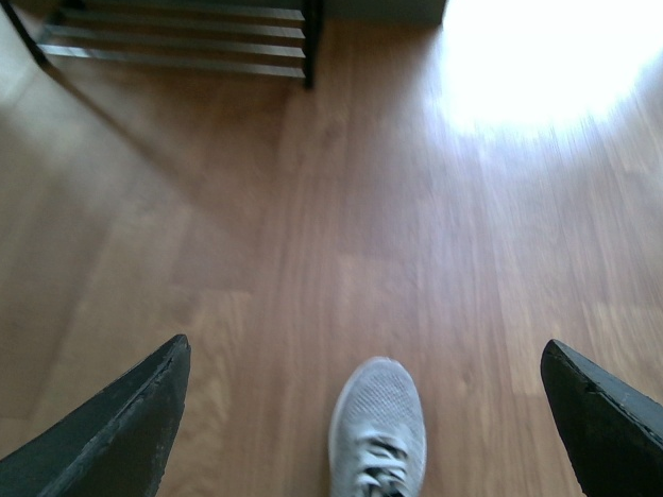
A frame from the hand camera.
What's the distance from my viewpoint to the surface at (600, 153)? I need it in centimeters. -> 77.4
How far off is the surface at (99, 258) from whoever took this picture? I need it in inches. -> 24.5
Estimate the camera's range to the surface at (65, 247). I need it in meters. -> 0.631
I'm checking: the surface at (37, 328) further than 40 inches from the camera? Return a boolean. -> False
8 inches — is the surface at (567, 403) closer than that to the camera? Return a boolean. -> True
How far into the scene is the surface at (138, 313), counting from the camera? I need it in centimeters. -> 58.2
